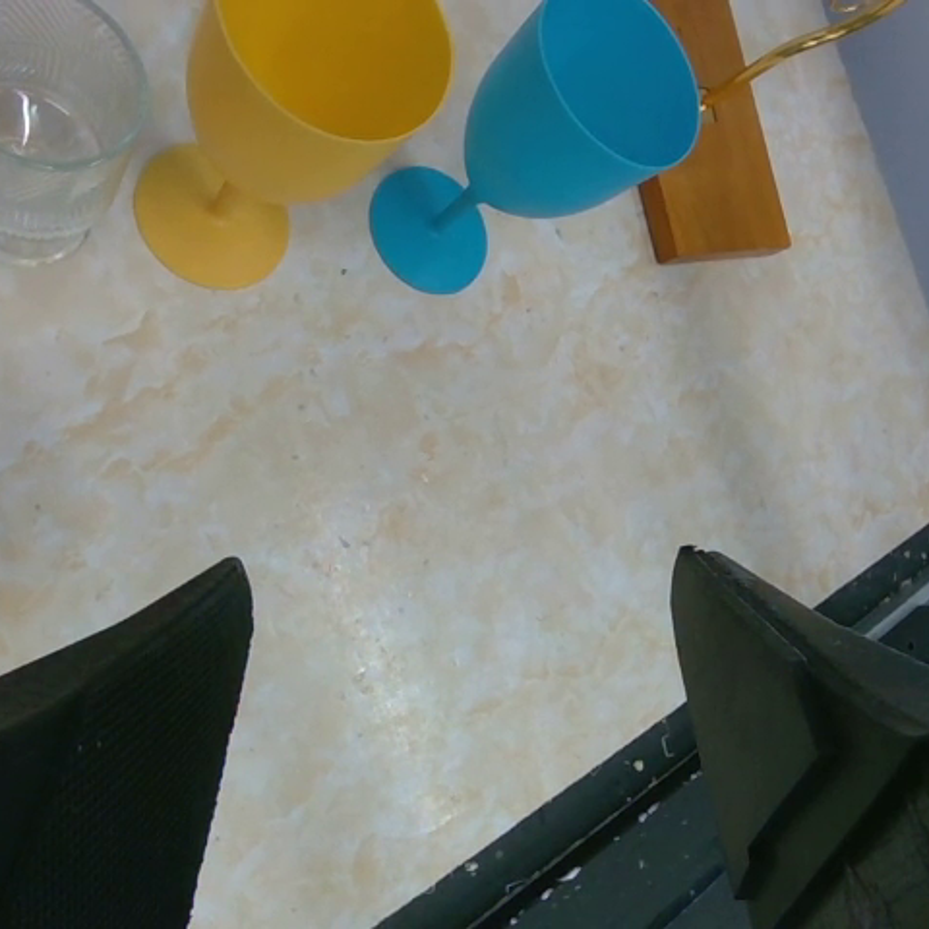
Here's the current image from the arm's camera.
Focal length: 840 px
Supposing the image were spun a quarter turn four times, would the blue goblet located at (540,144) lie to the left or right of the yellow goblet located at (318,76)?
Answer: right
Suppose a bug flipped the camera feed horizontally. Would the yellow goblet located at (318,76) then show up to the right or left of the blue goblet located at (540,144)?
Answer: right
